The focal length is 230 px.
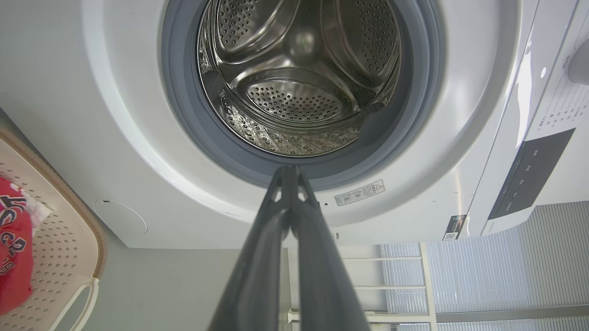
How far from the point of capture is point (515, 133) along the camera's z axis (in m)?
0.280

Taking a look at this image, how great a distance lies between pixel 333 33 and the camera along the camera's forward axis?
1.900 ft

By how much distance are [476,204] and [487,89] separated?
19.2 cm

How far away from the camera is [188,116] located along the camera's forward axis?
1.092 ft

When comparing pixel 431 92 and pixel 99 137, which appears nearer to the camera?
pixel 431 92

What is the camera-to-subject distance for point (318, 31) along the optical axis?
1.915 ft

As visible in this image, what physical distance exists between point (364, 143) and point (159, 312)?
71.1 cm

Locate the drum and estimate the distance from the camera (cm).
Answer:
(295,92), 70.1 cm

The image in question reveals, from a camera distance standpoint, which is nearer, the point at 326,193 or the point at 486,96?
the point at 486,96

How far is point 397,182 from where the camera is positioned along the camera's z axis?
0.362 m

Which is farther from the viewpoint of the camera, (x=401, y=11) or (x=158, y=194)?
(x=158, y=194)

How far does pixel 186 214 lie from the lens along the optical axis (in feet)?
1.409

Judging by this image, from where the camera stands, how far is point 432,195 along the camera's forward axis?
1.134ft

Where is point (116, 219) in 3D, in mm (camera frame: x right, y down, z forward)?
(-365, 125, 465)

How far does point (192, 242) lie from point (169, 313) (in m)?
0.354

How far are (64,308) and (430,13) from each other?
60.6 cm

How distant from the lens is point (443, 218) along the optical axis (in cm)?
37.5

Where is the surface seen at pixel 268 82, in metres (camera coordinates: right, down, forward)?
(-0.073, -0.234, 0.689)
